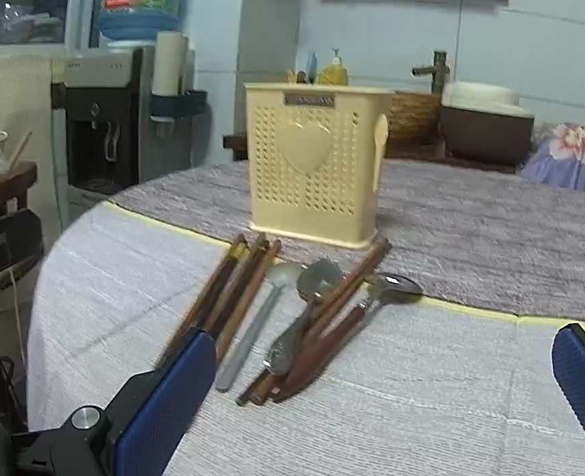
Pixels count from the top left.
**Question:** Give me the depth of pixel (119, 239).
**Answer:** 423 millimetres.

**Question:** Estimate depth: pixel (223, 153).
**Answer:** 1248 millimetres.

**Question:** What's the straight distance from pixel (429, 16) over to pixel (573, 303)?
**Answer:** 1257 millimetres.

**Question:** For this image, is pixel (573, 303) less than 100 millimetres away from the camera? Reply YES or NO.
**Answer:** NO.

**Question:** How much more distant from the viewpoint is pixel (456, 44) than pixel (363, 310)?
**Answer:** 938 millimetres.

**Question:** What distance separates pixel (429, 16) from the camera?
**Answer:** 1220 millimetres.

